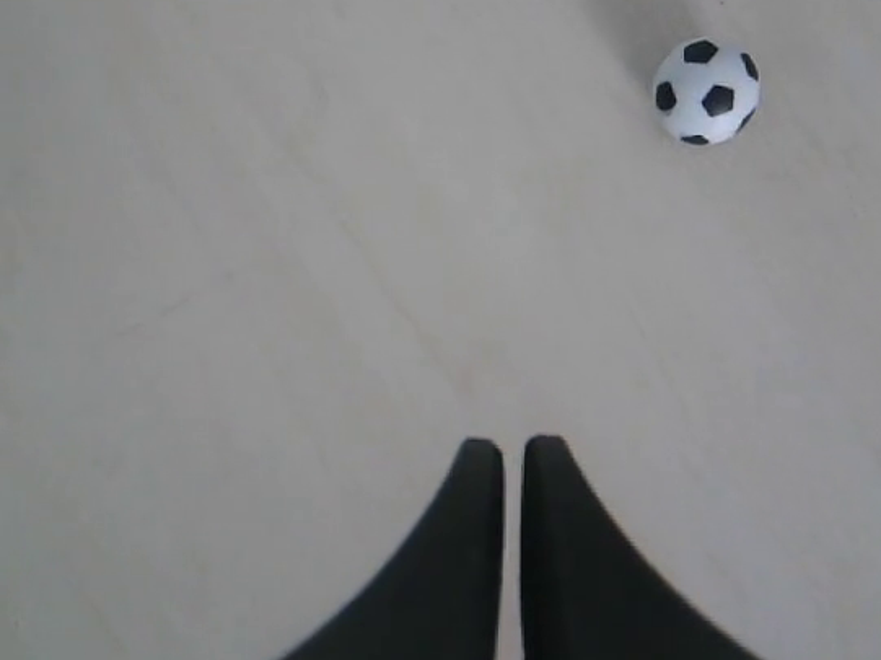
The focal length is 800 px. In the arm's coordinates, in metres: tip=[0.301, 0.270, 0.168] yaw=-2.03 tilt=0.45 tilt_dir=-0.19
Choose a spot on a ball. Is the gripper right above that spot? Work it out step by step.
Ball: at (705, 90)
Where the gripper would land: (568, 407)
Gap right in the image ≈ 0.045 m
Gap up in the image ≈ 0.105 m
Image right, in the arm's axes = (cos(yaw), sin(yaw)) = (cos(-2.03), sin(-2.03)) = (-0.443, -0.896)
Image up, in the arm's axes = (-sin(yaw), cos(yaw)) = (0.896, -0.443)
Move = gap right × image right + gap up × image up = 0.045 × (-0.443, -0.896) + 0.105 × (0.896, -0.443) = (0.074, -0.087) m
New position = tip + move = (0.301, 0.270) + (0.074, -0.087) = (0.375, 0.183) m
Length of the move = √(0.074² + (-0.087)²) = 0.114 m
Lined up (within 0.02 m)? 0.114 ≥ 0.02, so no
